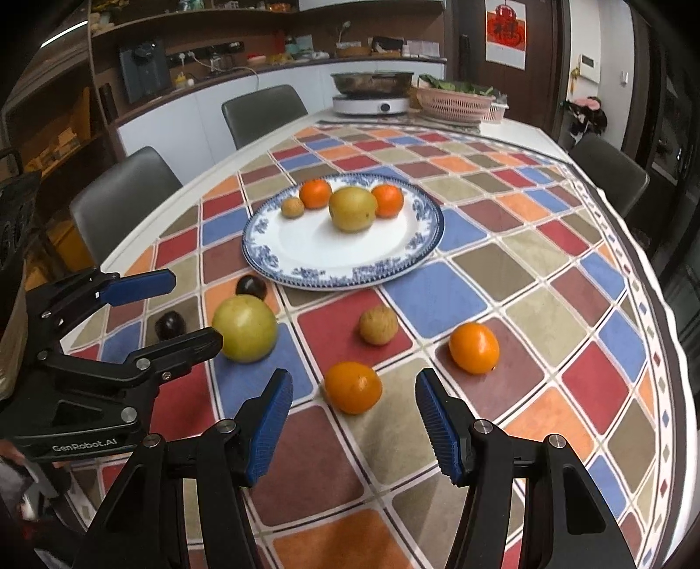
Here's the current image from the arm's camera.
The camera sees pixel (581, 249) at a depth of 0.250 metres.
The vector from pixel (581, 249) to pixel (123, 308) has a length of 0.572 metres.
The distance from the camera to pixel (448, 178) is 0.359 metres.
